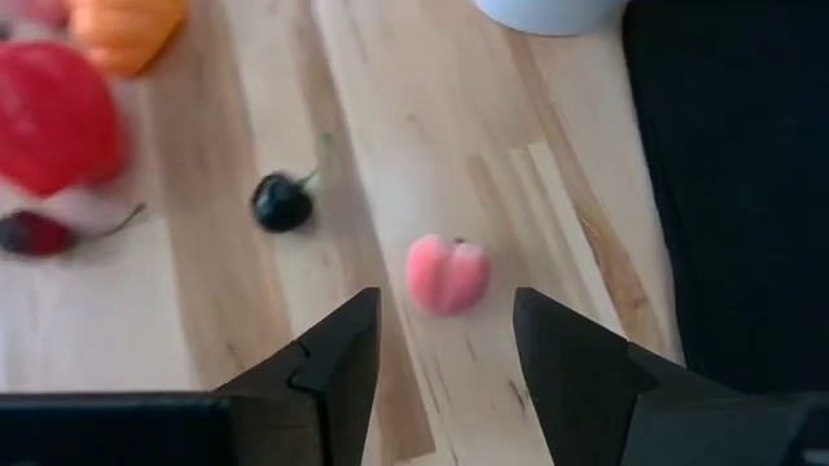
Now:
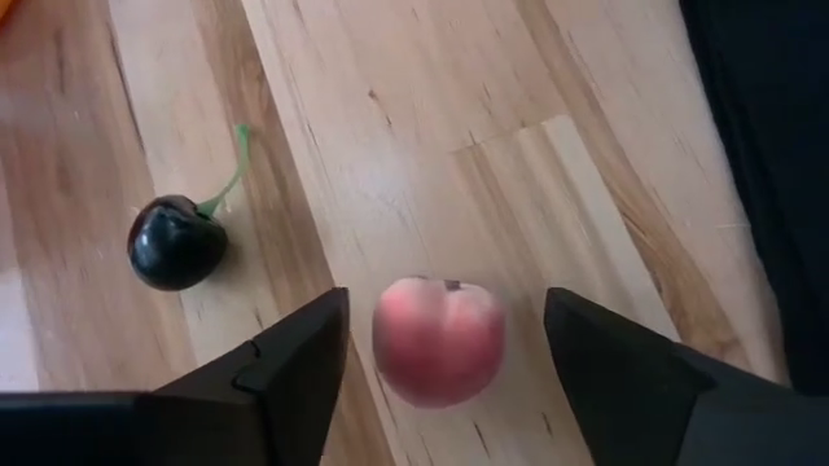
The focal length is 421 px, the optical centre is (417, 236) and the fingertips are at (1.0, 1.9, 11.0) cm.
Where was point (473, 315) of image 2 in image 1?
[470, 261]
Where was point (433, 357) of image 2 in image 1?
[442, 286]
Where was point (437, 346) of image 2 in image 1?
[445, 279]
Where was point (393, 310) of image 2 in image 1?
[418, 254]
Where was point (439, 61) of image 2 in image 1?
[460, 98]
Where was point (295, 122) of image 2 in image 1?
[358, 133]
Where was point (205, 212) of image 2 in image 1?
[300, 184]
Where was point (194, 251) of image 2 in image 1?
[295, 208]
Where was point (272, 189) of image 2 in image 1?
[341, 176]
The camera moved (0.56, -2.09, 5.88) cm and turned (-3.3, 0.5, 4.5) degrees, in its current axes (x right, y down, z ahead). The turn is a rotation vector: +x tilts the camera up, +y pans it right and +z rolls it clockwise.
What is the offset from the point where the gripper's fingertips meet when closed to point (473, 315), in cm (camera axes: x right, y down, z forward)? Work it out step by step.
Match in image 1: (470, 261)
Lens distortion: small
Corrected for the turn = (470, 261) rotated by (3.3, -0.5, -4.5) degrees = (467, 233)
Parallax in y = 233 − 315 = -82 px
Pixels from centre = 233 − 236 = -3 px
Depth = (focal length × move down − pixels from centre × move ahead) ÷ parallax = (421 × (-2.09) − (-3) × 5.88) ÷ (-82) = (-879.89 − (-17.64)) ÷ (-82) = -862.25 ÷ (-82) = 10.5 cm
Right of the camera = (x − centre x) × depth ÷ focal length = (473 − 417) × 10.5 ÷ 421 = 1.4 cm
Down from the camera = (y − centre y) × depth ÷ focal length = (315 − 236) × 10.5 ÷ 421 = 2.0 cm
From the fingertips = (right, down, depth) − fingertips = (1.4, 2.0, 10.5) − (1.0, 1.9, 11.0) = (0.4, 0.1, -0.5) cm
Between the fingers? yes
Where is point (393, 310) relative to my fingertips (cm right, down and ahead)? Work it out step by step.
Match in image 1: (418, 254)
Lens distortion: small
Corrected for the turn = (418, 254) rotated by (3.3, -0.5, -4.5) degrees = (415, 230)
Parallax in y = 230 − 310 = -80 px
Pixels from centre = 230 − 236 = -6 px
Depth = (focal length × move down − pixels from centre × move ahead) ÷ parallax = (421 × (-2.09) − (-6) × 5.88) ÷ (-80) = (-879.89 − (-35.28)) ÷ (-80) = -844.61 ÷ (-80) = 10.6 cm
Right of the camera = (x − centre x) × depth ÷ focal length = (393 − 417) × 10.6 ÷ 421 = -0.6 cm
Down from the camera = (y − centre y) × depth ÷ focal length = (310 − 236) × 10.6 ÷ 421 = 1.9 cm
From the fingertips = (right, down, depth) − fingertips = (-0.6, 1.9, 10.6) − (1.0, 1.9, 11.0) = (-1.6, 0.0, -0.4) cm
Between the fingers? yes
